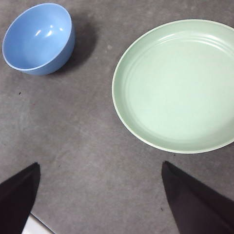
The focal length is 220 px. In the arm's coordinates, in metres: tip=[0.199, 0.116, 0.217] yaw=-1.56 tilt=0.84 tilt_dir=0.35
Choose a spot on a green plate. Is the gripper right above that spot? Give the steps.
Green plate: pixel (184, 85)
Spot straight below the gripper: (152, 194)
Error right in the picture ≈ 0.061 m
Error up in the picture ≈ 0.148 m
Picture right, in the arm's axes = (cos(yaw), sin(yaw)) = (cos(-1.56), sin(-1.56)) = (0.011, -1.000)
Picture up, in the arm's axes = (-sin(yaw), cos(yaw)) = (1.000, 0.011)
Move = error right * picture right + error up * picture up = 0.061 * (0.011, -1.000) + 0.148 * (1.000, 0.011) = (0.149, -0.059) m
New position = tip + move = (0.199, 0.116) + (0.149, -0.059) = (0.348, 0.057) m
Length of the move = sqrt(0.149^2 + (-0.059)^2) = 0.160 m
Lined up (within 0.02 m)? 0.160 >= 0.02, so no
